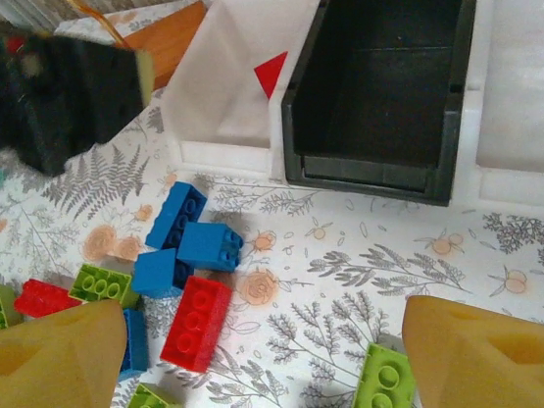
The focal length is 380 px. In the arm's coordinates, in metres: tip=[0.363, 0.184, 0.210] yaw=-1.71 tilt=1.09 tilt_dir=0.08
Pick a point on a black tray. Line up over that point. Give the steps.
Black tray: at (384, 65)
Where the gripper would land: (376, 387)
Error right in the image ≈ 0.057 m
Error up in the image ≈ 0.266 m
Image right, in the arm's axes = (cos(yaw), sin(yaw)) = (cos(-1.71), sin(-1.71)) = (-0.139, -0.990)
Image up, in the arm's axes = (-sin(yaw), cos(yaw)) = (0.990, -0.139)
Move = error right · image right + error up · image up = 0.057 · (-0.139, -0.990) + 0.266 · (0.990, -0.139) = (0.255, -0.093) m
Target = tip + move = (0.363, 0.184) + (0.255, -0.093) = (0.618, 0.091) m
Length of the move = √(0.255² + (-0.093)²) = 0.271 m
Lined up before the move (within 0.02 m)? 0.271 ≥ 0.02, so no
